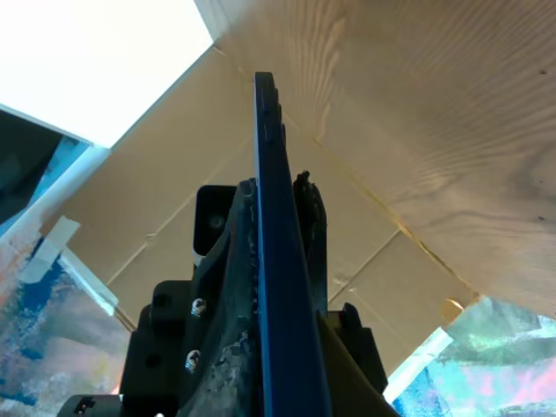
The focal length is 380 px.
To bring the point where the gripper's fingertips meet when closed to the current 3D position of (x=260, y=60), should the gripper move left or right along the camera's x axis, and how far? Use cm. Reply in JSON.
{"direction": "left", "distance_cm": 3.1}

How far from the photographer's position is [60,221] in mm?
845

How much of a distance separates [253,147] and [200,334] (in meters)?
0.733

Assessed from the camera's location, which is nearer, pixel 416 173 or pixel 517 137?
pixel 517 137

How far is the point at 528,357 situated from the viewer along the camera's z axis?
0.783 metres

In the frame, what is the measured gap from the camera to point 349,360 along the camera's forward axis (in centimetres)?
7.0

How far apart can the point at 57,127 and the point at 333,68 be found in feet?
1.799

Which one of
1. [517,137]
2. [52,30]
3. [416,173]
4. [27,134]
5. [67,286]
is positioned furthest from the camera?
[67,286]

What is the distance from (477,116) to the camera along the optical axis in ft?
0.968

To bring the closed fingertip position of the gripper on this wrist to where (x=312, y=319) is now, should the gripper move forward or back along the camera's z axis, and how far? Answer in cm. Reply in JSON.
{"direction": "back", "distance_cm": 2.5}

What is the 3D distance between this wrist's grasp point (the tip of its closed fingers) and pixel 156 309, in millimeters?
75

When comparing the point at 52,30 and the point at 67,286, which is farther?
the point at 67,286

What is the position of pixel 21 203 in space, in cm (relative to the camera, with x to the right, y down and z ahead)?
(-63.5, -1.3, 91.1)

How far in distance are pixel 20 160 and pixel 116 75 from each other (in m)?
0.304

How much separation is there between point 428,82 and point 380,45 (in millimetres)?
52

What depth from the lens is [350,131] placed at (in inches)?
22.72

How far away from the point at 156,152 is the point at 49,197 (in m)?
0.275

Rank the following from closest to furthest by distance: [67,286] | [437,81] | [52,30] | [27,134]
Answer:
[437,81] < [52,30] < [27,134] < [67,286]

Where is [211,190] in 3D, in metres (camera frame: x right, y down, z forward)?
(-0.036, -0.010, 0.202)

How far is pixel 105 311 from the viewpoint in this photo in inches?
32.43

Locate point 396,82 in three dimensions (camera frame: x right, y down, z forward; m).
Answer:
(0.111, -0.118, 0.352)

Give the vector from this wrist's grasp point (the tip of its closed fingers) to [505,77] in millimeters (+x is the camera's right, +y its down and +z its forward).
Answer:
(146, -117, 143)

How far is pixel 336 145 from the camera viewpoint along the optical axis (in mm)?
722

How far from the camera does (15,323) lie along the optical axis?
0.852 m

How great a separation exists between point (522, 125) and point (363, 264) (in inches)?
23.20

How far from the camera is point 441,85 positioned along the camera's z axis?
0.978ft

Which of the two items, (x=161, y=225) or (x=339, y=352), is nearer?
(x=339, y=352)
